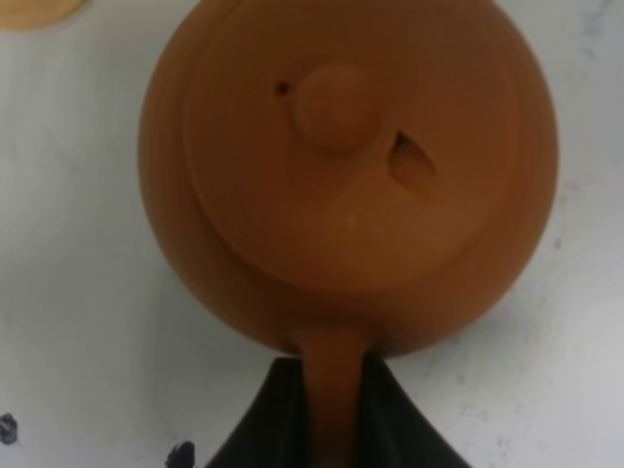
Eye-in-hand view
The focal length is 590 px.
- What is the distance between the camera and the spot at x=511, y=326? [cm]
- The camera is 16.8 centimeters from the spot at x=511, y=326.
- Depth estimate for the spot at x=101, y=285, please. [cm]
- The depth is 19.4 centimeters.
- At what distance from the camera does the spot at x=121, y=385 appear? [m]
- Roughly 0.194 meters.
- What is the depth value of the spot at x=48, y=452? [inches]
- 7.9 inches from the camera.
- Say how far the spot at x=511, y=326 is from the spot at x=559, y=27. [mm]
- Looks like 83 millimeters.
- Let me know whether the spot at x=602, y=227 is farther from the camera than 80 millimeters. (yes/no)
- yes
